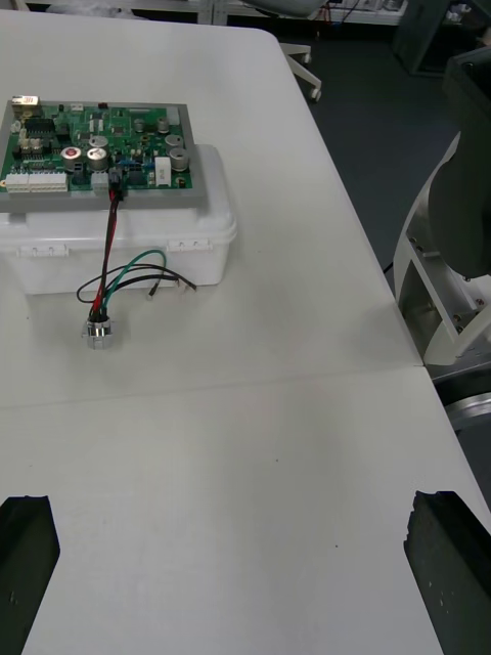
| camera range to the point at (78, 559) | 344mm |
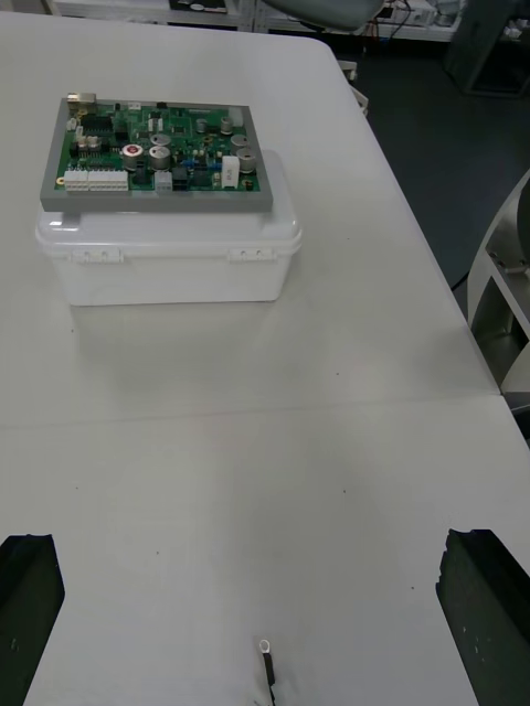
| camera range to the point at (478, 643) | 85mm |
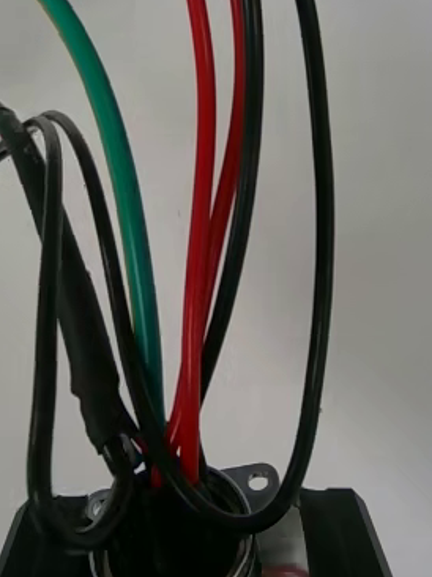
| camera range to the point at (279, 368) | 287mm |
